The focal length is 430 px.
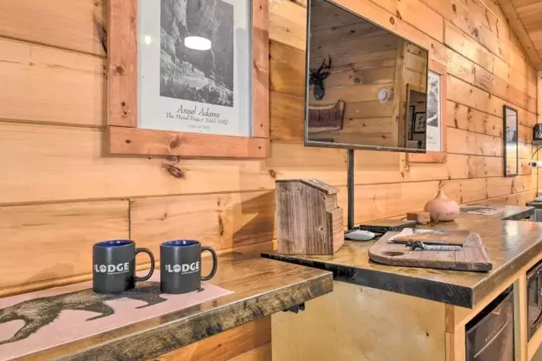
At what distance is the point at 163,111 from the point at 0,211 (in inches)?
16.7

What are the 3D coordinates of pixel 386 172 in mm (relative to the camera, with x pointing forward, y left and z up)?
(2030, -559, 41)

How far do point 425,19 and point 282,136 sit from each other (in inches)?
55.8

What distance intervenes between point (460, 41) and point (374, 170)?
142 centimetres

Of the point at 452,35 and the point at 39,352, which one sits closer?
the point at 39,352

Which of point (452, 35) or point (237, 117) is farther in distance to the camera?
point (452, 35)

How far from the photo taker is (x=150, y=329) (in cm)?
67

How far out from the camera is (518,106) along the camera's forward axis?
12.6ft

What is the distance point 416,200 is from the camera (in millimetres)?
2251

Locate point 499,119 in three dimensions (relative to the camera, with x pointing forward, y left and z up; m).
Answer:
(3.33, -1.85, 0.49)

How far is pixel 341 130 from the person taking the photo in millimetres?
1397

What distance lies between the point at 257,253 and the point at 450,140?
5.88 feet

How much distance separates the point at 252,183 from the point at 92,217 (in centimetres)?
51

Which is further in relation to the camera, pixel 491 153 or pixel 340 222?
pixel 491 153

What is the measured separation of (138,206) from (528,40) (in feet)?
13.6

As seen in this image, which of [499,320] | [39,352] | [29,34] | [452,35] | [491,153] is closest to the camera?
[39,352]

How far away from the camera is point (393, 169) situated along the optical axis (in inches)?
81.7

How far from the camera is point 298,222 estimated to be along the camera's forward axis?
3.93 feet

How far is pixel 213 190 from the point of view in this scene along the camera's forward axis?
1.28m

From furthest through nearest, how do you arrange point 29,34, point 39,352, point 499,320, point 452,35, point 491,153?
point 491,153, point 452,35, point 499,320, point 29,34, point 39,352

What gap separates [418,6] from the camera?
2290mm

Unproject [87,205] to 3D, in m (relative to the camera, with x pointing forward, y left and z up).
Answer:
(1.03, 0.42, -0.06)

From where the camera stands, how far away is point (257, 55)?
4.48ft
